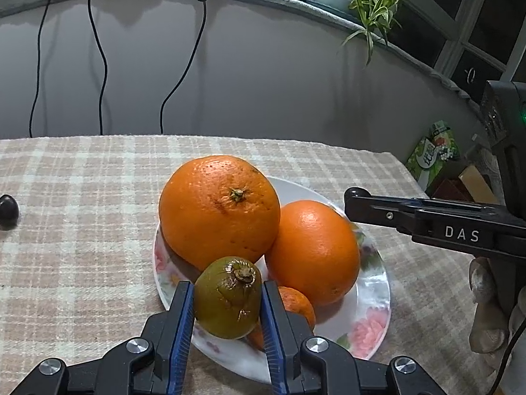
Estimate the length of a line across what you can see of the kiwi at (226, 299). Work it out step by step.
True size: about 3.4 cm
Endpoints: (225, 338), (229, 256)
Size in pixels = sqrt((229 - 225)^2 + (338 - 256)^2) = 82 px
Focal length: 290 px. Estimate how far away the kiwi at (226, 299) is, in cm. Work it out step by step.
Depth = focal length * true size / size in pixels = 290 * 3.4 / 82 = 12.0 cm
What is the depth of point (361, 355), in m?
0.155
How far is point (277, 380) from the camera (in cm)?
7.4
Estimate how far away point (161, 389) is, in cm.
6.8
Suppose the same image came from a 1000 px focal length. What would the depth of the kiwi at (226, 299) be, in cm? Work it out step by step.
Depth = focal length * true size / size in pixels = 1000 * 3.4 / 82 = 41.5 cm
